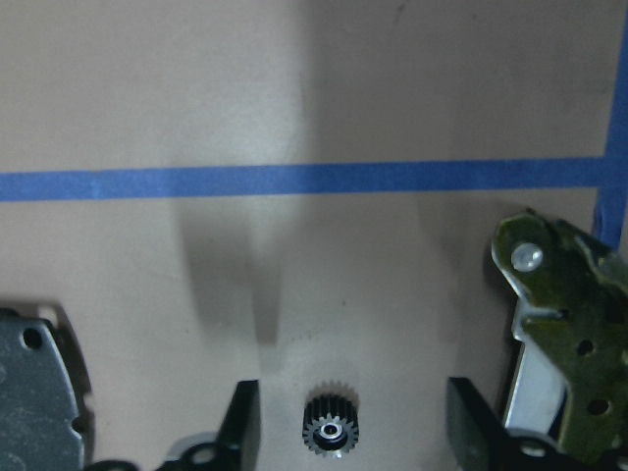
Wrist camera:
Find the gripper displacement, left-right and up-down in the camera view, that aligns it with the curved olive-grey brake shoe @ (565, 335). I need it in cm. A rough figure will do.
Right 7 cm; up 3 cm.
